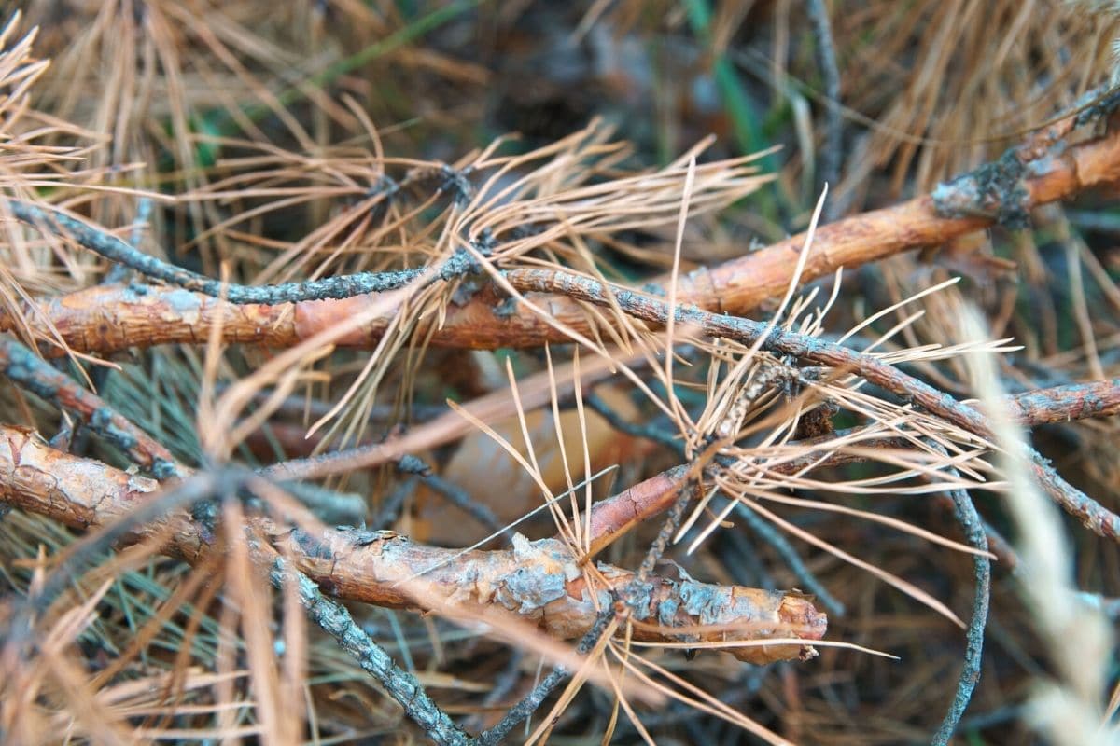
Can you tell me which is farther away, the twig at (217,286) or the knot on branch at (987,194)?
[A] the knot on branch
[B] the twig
[A]
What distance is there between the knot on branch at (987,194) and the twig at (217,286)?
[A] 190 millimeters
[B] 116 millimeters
[A]
